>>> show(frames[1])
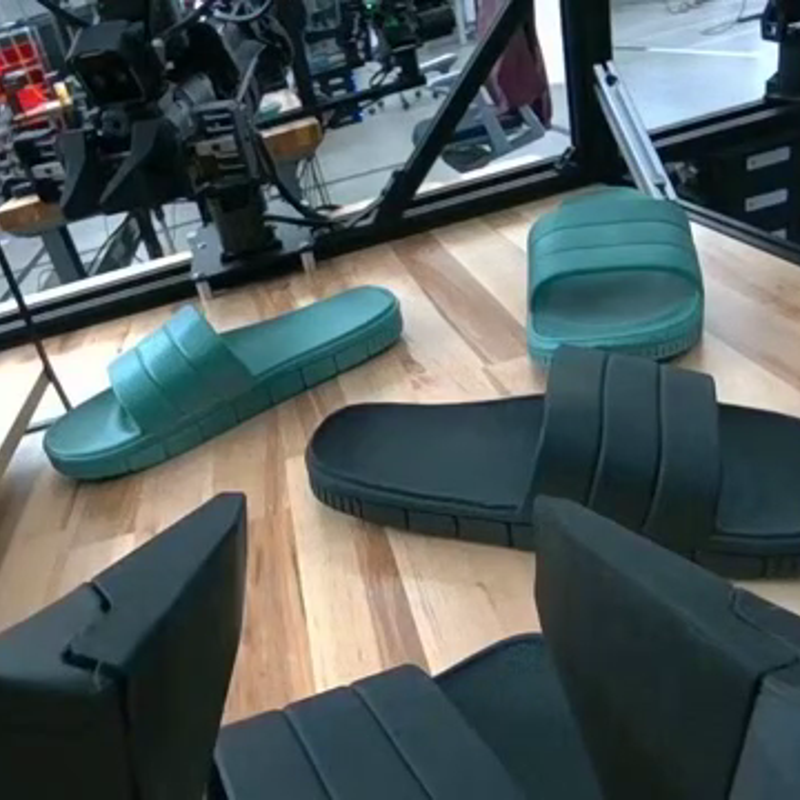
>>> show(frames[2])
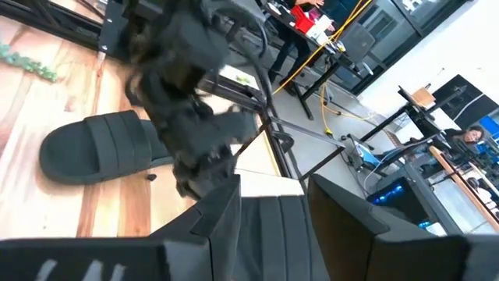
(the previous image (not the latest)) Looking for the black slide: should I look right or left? Right.
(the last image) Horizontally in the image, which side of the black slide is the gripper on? Right.
